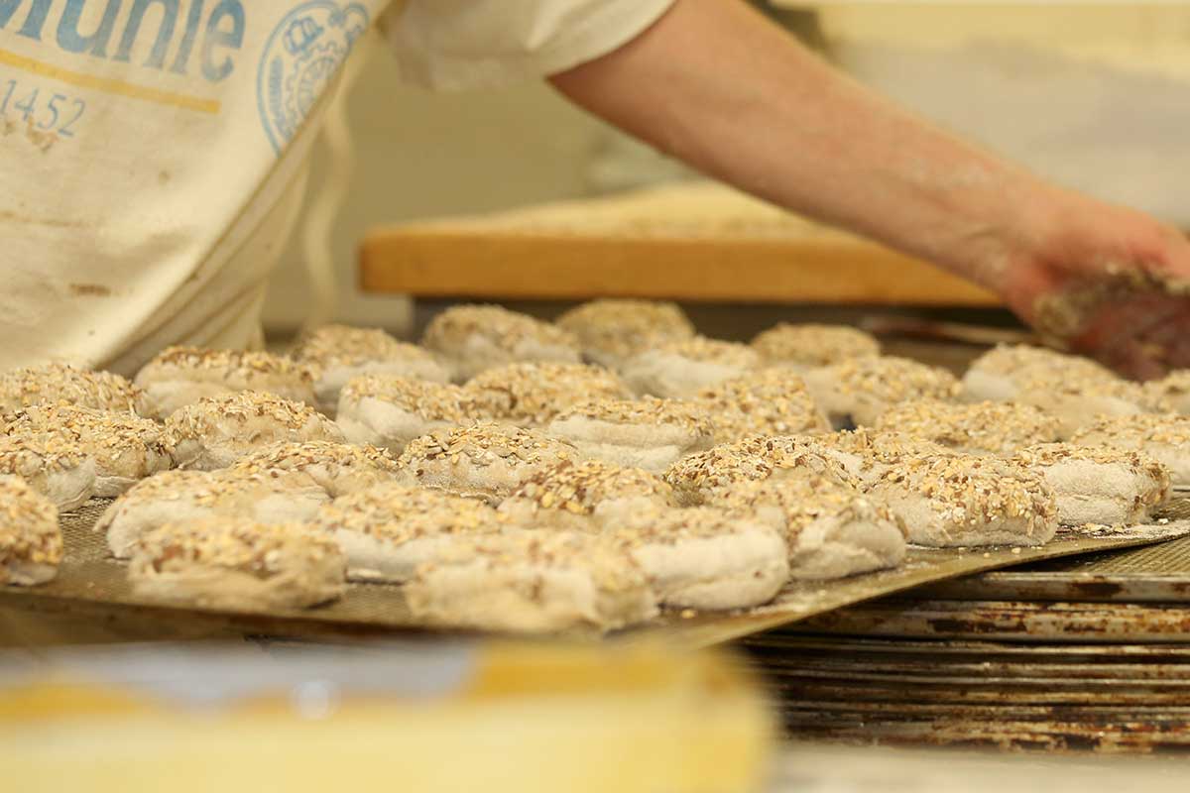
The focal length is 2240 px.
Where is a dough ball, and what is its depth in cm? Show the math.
Pixel: (236, 565)
Opposite edges: (131, 562), (345, 570)
Span in pixels = sqrt((345 - 131)^2 + (570 - 562)^2) = 214 px
Real span: about 9.2 cm
Distance from the camera = focal length * real span / span in pixels = 2240 * 9.2 / 214 = 96.3 cm
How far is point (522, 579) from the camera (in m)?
0.930
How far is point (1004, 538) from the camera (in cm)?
111.7
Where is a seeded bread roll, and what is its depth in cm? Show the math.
Pixel: (531, 585)
Opposite edges: (405, 588), (648, 585)
Span in pixels = sqrt((648 - 405)^2 + (588 - 585)^2) = 243 px
Real span: about 10.1 cm
Distance from the camera = focal length * real span / span in pixels = 2240 * 10.1 / 243 = 93.1 cm
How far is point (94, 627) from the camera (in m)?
0.977
